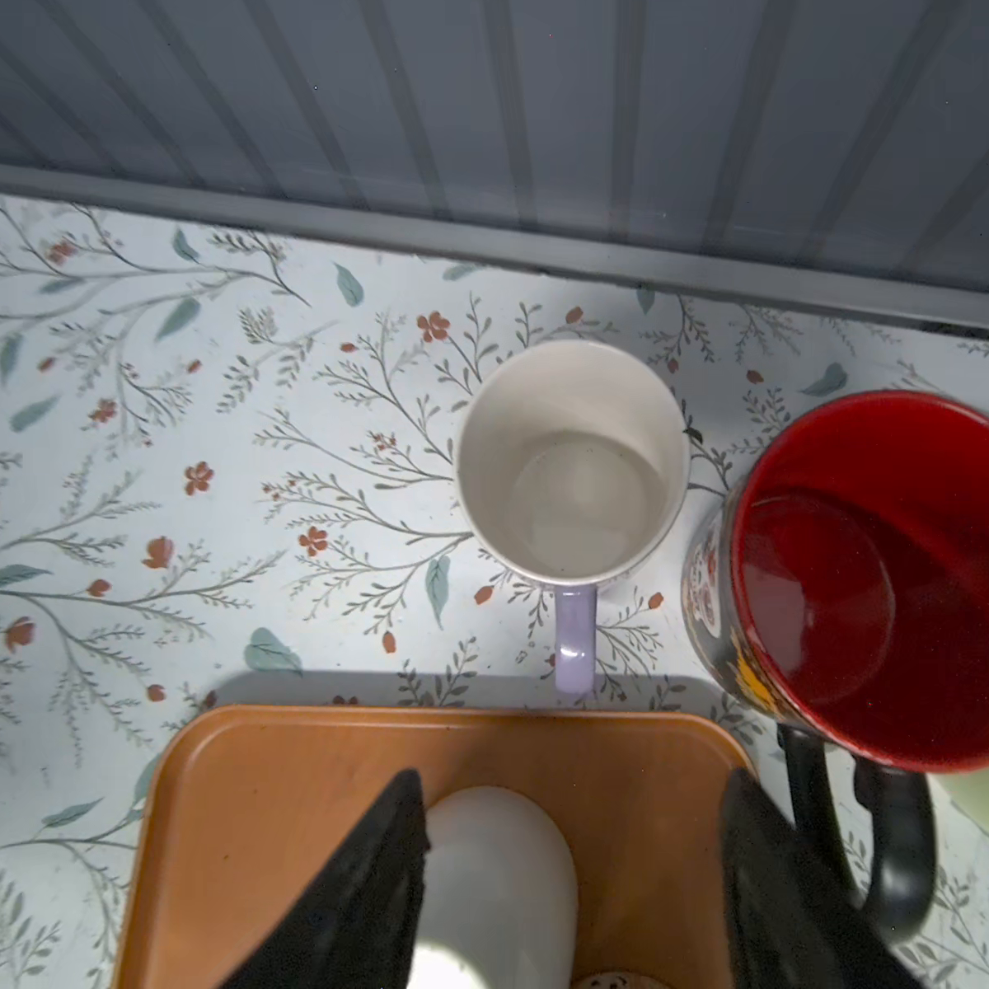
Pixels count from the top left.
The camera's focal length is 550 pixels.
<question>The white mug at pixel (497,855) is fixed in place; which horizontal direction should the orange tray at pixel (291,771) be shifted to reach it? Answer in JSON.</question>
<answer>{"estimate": "right"}</answer>
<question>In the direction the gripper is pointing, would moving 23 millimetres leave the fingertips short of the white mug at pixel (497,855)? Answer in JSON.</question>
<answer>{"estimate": true}</answer>
